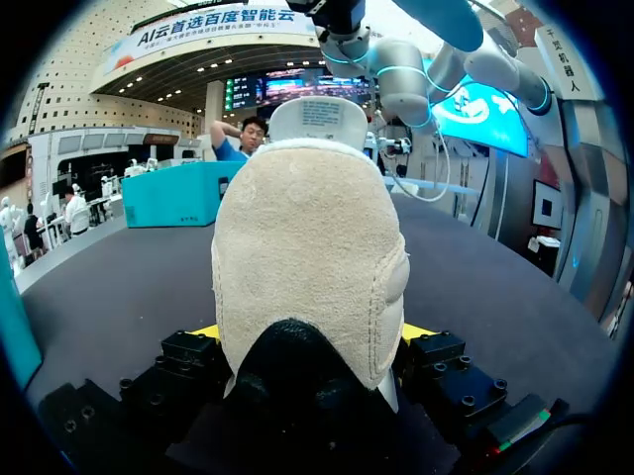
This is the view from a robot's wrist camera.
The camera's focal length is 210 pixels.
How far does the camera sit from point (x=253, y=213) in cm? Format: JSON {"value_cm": 6.7}
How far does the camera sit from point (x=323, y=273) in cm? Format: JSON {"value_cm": 6.5}
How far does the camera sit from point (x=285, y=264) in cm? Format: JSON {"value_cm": 6.5}
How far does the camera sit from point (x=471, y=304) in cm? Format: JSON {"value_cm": 16.1}
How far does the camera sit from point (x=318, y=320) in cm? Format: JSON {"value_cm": 6.2}
